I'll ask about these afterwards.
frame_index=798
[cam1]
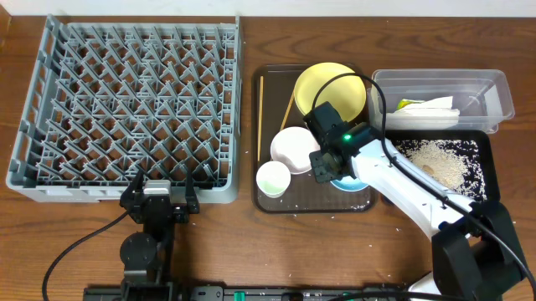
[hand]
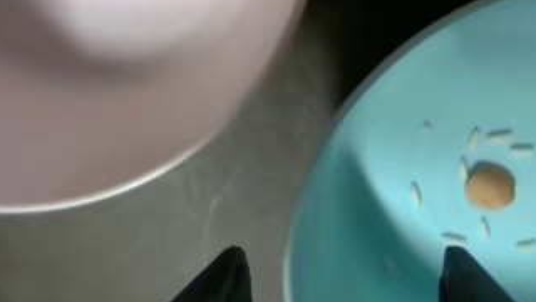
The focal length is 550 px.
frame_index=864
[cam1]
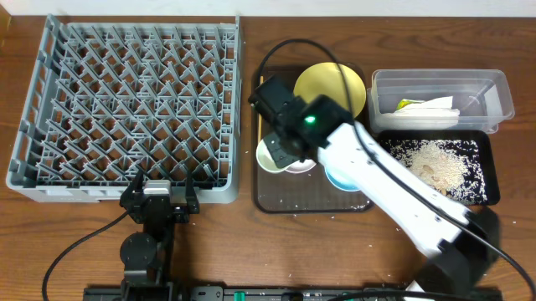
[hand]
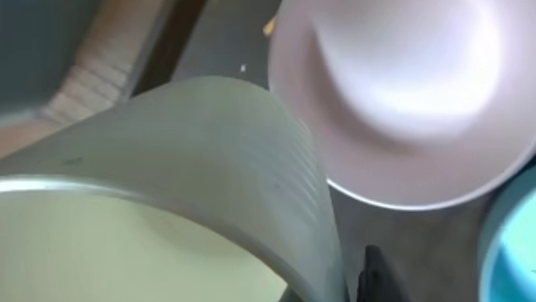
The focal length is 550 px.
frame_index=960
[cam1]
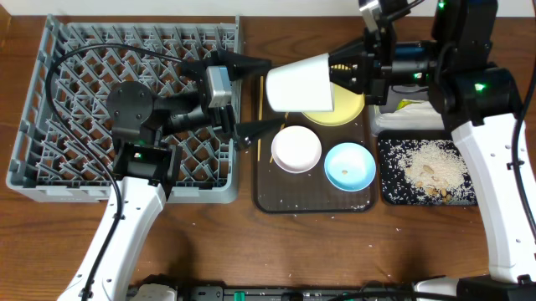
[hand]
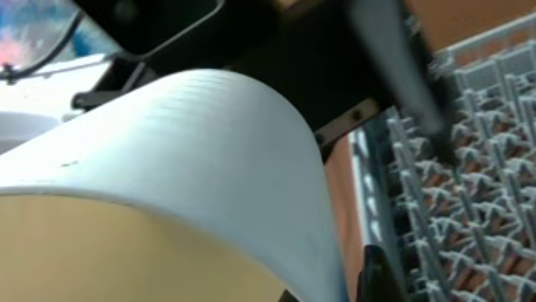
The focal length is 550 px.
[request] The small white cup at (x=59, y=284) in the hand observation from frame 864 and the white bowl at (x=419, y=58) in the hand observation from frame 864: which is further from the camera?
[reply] The white bowl.
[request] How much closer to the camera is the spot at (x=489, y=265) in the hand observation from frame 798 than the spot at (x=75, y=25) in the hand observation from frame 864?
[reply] 96 millimetres.
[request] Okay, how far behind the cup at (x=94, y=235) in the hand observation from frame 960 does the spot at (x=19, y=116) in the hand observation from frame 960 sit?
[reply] 221 millimetres.
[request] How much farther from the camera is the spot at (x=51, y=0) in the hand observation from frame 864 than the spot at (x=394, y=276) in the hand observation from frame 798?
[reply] 67 millimetres.
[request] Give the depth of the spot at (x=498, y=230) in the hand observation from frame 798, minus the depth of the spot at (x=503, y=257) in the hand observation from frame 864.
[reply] -119 millimetres.
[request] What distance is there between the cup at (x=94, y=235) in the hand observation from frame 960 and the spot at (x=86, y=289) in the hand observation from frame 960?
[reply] 10 millimetres.
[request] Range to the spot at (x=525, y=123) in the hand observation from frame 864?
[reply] 220 millimetres.
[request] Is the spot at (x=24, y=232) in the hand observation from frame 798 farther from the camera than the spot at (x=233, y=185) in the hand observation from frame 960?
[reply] Yes.
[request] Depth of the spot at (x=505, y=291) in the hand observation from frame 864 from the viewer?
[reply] 272 millimetres.
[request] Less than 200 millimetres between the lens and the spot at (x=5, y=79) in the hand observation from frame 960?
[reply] No.
